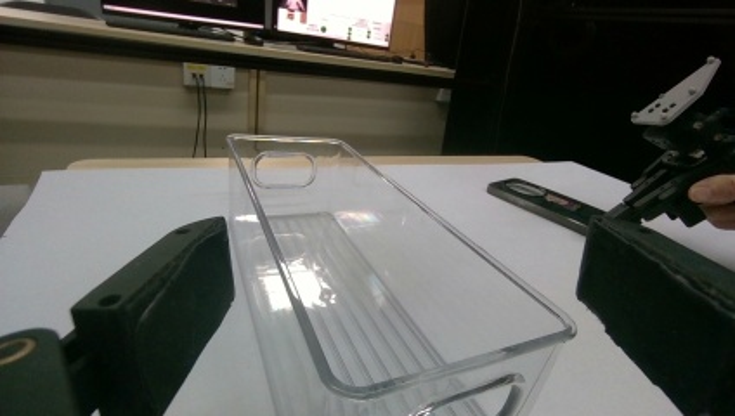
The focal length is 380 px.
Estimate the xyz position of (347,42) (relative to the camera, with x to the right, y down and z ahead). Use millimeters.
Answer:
(-102, -821, 1860)

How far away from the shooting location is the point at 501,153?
1666 millimetres

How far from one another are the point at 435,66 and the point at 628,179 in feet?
3.74

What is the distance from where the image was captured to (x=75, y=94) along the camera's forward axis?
1176mm

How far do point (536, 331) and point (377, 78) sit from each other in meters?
1.22

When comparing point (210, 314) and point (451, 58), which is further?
point (451, 58)

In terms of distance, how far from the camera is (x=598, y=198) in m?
0.54

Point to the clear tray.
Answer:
[364, 260]

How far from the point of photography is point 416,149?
1.99m

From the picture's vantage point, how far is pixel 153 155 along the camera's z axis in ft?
4.46

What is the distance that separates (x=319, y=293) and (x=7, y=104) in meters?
1.39

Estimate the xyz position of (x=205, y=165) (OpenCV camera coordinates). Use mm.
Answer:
(-204, -53, 470)

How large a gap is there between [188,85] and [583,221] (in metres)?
1.33

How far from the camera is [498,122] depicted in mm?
1588

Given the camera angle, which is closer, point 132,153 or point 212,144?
point 132,153

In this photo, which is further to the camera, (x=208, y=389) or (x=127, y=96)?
(x=127, y=96)

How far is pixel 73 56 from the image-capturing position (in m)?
1.14

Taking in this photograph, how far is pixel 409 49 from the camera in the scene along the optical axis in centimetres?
227.4
